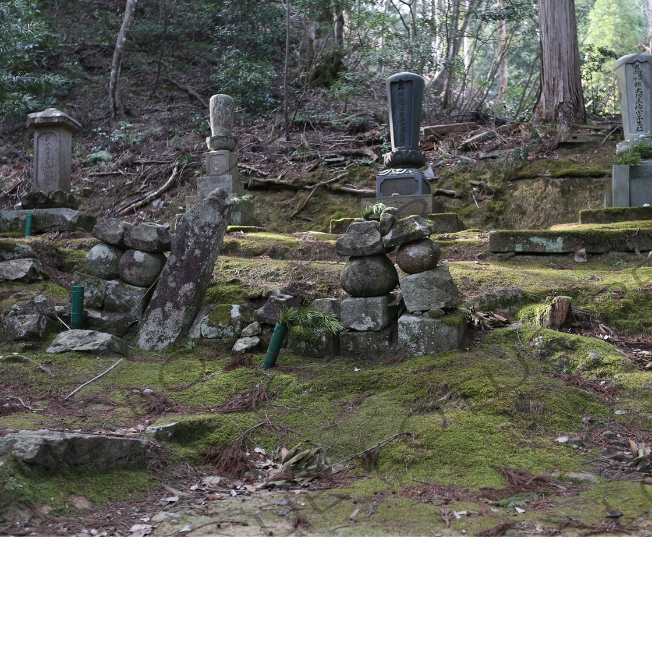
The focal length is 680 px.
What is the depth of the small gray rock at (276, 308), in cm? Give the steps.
Endpoints: (259, 322), (289, 294)
Physical size ≈ 29.4 cm
Size in pixels = √((289 − 259)² + (322 − 294)²) = 41 px
Distance = focal length × physical size / size in pixels = 680 × 29.4 / 41 = 487.6 cm
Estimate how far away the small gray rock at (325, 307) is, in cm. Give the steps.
Endpoints: (311, 302), (340, 312)
Physical size ≈ 22.3 cm
Size in pixels = √((340 − 311)² + (312 − 302)²) = 31 px
Distance = focal length × physical size / size in pixels = 680 × 22.3 / 31 = 489.2 cm
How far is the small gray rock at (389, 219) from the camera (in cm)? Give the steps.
Endpoints: (397, 208), (381, 235)
Physical size ≈ 21.2 cm
Size in pixels = √((397 − 381)² + (235 − 208)²) = 31 px
Distance = focal length × physical size / size in pixels = 680 × 21.2 / 31 = 465.0 cm
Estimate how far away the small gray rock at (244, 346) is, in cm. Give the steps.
Endpoints: (232, 347), (259, 343)
Physical size ≈ 19.9 cm
Size in pixels = √((259 − 232)² + (347 − 343)²) = 27 px
Distance = focal length × physical size / size in pixels = 680 × 19.9 / 27 = 501.2 cm
